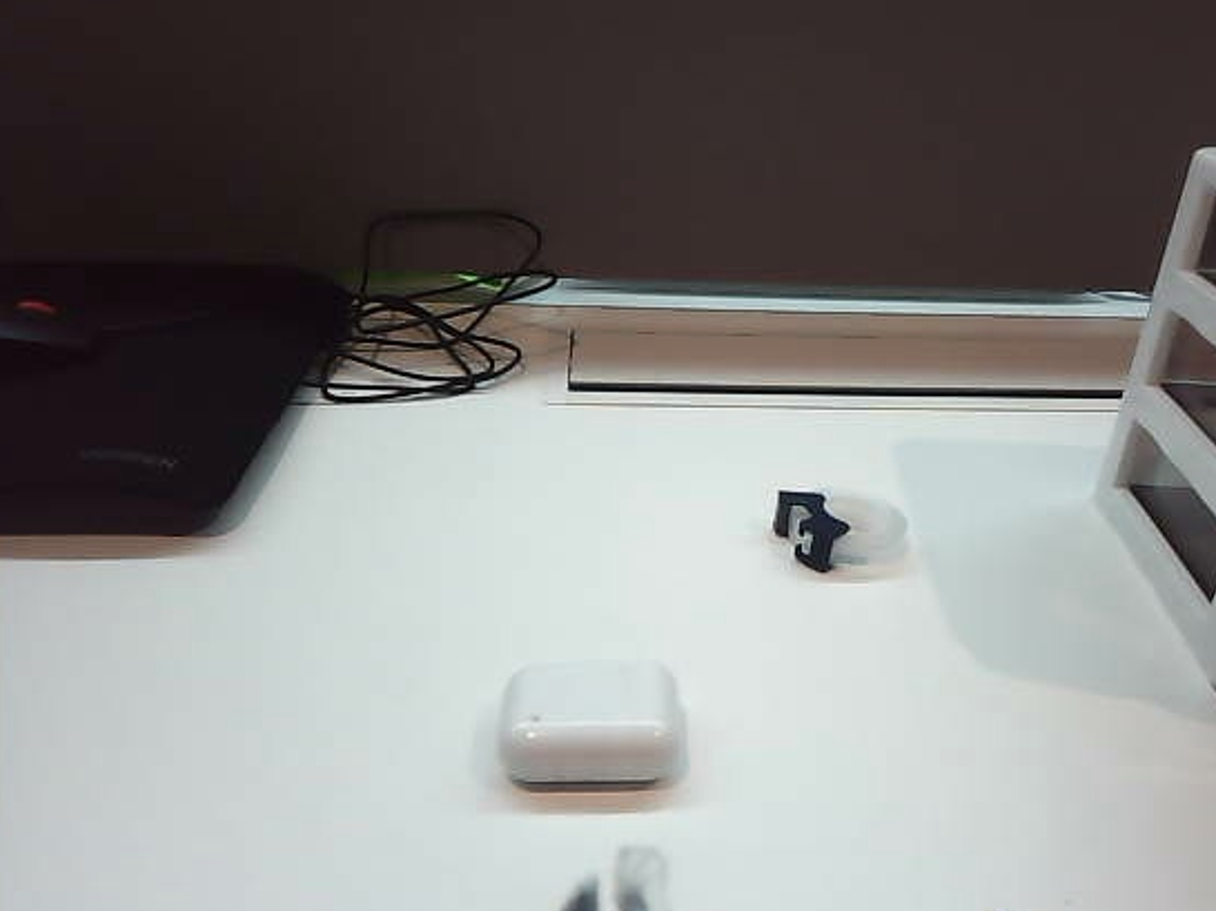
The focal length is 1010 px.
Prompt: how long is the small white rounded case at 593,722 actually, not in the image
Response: I'd say 5.6 cm.

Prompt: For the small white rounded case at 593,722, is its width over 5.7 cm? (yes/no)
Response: No.

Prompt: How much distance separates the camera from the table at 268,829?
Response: 28.5 cm from the camera.

